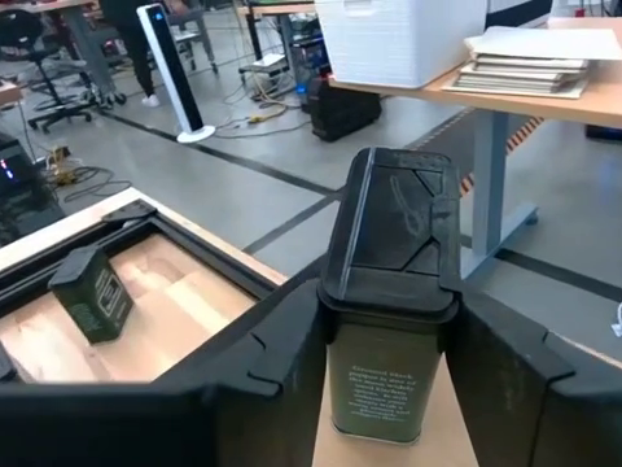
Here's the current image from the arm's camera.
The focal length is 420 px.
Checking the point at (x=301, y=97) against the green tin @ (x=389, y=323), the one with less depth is the green tin @ (x=389, y=323).
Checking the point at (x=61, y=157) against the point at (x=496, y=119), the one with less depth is the point at (x=496, y=119).
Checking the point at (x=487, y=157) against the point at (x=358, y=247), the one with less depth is the point at (x=358, y=247).
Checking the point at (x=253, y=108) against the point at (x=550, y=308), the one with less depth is the point at (x=550, y=308).
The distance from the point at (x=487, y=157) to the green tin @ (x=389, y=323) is 132 cm.
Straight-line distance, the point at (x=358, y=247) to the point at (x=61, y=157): 358 cm.
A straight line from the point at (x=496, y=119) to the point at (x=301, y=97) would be 232 cm long.
